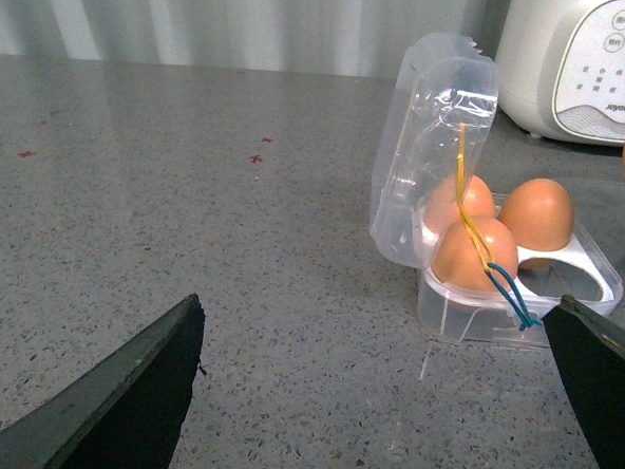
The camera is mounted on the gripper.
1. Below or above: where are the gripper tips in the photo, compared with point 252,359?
The gripper tips appear above point 252,359 in the photo.
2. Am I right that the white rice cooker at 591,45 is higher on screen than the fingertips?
Yes.
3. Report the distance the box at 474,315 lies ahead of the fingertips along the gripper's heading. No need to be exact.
Approximately 3 in.
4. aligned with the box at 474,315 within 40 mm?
no
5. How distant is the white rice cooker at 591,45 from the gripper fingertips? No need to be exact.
The fingertips are 17 in from the white rice cooker at 591,45.
